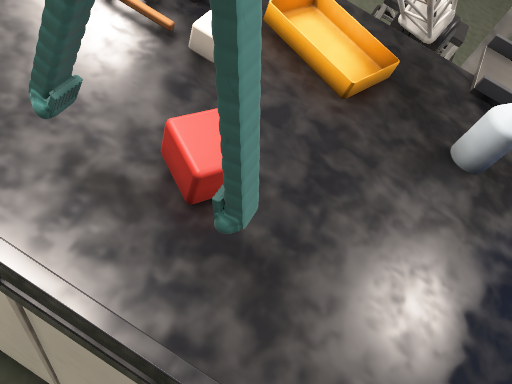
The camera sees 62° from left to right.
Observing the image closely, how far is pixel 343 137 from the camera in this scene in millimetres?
677

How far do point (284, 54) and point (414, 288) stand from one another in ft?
1.442

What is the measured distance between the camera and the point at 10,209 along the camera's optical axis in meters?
0.467

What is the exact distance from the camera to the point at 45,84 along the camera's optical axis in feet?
1.306

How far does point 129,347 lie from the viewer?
0.380 m

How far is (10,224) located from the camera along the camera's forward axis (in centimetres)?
45.8

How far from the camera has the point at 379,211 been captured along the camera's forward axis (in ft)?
2.018

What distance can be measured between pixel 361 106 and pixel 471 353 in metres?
0.408

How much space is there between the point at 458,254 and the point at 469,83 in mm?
424

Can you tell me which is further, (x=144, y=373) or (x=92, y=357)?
(x=92, y=357)

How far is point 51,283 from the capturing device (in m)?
0.390

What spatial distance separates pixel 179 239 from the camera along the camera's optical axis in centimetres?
50.4

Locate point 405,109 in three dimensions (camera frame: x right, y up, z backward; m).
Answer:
(0.265, 0.146, -0.761)

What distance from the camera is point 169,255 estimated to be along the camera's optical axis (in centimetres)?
49.0

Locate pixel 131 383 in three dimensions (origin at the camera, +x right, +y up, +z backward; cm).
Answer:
(-16.6, -25.5, -57.2)

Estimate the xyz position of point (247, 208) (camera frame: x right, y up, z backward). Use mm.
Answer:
(-8, -15, -396)

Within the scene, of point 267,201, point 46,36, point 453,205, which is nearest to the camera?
point 46,36

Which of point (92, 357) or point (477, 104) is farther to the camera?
point (477, 104)

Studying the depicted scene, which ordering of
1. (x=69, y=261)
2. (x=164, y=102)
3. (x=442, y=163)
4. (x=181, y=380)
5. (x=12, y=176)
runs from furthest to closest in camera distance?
(x=442, y=163) > (x=164, y=102) > (x=12, y=176) > (x=69, y=261) > (x=181, y=380)

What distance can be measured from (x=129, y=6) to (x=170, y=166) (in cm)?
31.7

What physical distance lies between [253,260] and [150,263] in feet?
0.395

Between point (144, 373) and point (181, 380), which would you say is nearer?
point (181, 380)

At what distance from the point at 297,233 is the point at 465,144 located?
341 mm
